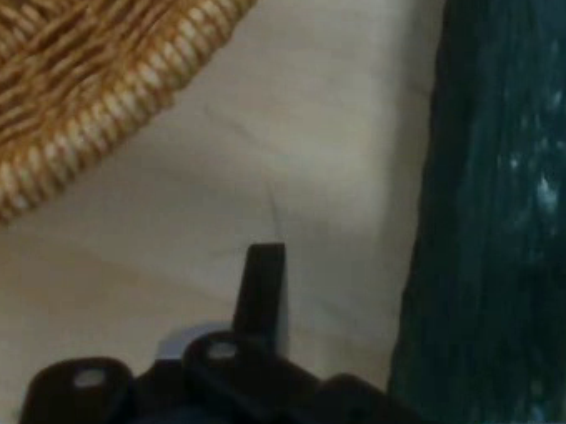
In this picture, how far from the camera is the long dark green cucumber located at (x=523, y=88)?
21.5 cm

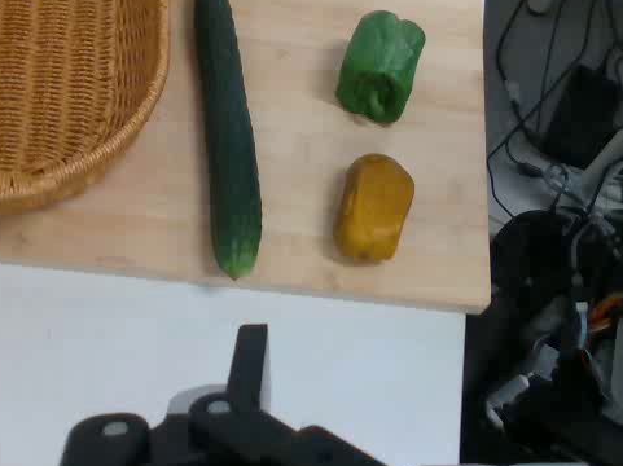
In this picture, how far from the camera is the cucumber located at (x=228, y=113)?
63.9 cm

